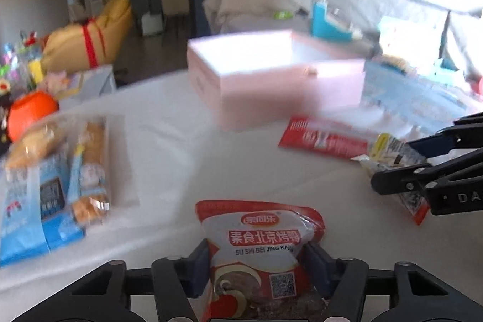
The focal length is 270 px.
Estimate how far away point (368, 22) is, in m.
1.101
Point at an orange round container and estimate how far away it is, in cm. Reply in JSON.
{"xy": [36, 105], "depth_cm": 42.9}
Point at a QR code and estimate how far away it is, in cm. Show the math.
Position in the image: (282, 283)
Edges: (270, 287), (295, 284)
Apparent span = √((295 - 270)² + (287 - 284)²) = 25 px
Physical span ≈ 1.2 cm
Distance = focal length × physical span / apparent span = 270 × 1.2 / 25 = 13.0 cm
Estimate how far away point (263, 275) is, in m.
0.125
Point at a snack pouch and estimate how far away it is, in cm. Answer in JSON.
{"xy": [256, 242], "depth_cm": 13.4}
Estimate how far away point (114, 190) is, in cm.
22.2
